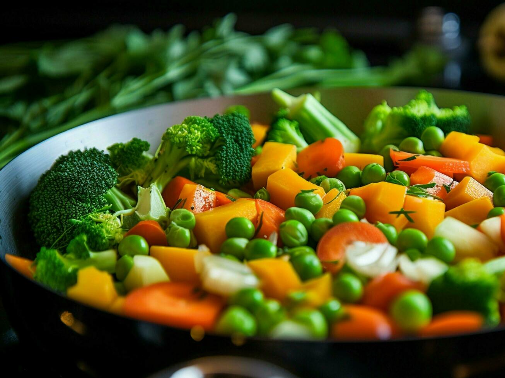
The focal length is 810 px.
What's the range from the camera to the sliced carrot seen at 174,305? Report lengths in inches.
Approximately 7.6 in.
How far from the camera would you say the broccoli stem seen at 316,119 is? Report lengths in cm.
The camera is 30.5 cm from the broccoli stem seen at 316,119.
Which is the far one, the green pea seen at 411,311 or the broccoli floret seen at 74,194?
The broccoli floret is deeper.
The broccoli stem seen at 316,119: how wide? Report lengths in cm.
It measures about 1.4 cm.
